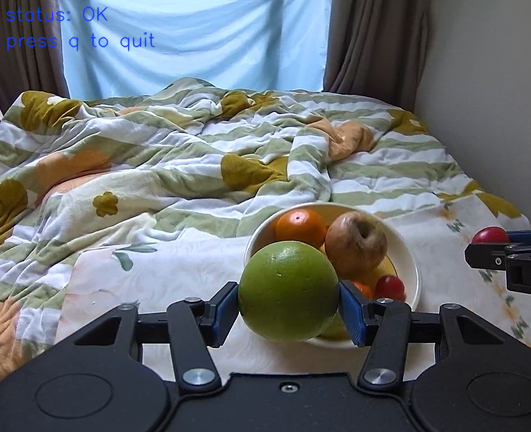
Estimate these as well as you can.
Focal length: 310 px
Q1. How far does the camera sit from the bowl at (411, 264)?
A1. 12.7 inches

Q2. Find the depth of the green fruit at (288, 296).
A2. 4.8 inches

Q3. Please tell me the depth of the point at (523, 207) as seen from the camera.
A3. 28.6 inches

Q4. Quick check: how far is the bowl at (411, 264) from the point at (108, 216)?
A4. 24.7 inches

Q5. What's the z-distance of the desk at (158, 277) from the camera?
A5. 13.5 inches

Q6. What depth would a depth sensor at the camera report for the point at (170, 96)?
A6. 43.0 inches

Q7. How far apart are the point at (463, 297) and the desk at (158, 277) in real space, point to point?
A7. 14.8 inches

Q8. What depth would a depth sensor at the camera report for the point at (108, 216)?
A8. 25.6 inches

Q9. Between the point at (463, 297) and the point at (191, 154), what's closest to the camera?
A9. The point at (463, 297)

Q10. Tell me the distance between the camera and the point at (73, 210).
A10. 24.6 inches

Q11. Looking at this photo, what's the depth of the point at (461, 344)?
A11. 2.6 inches

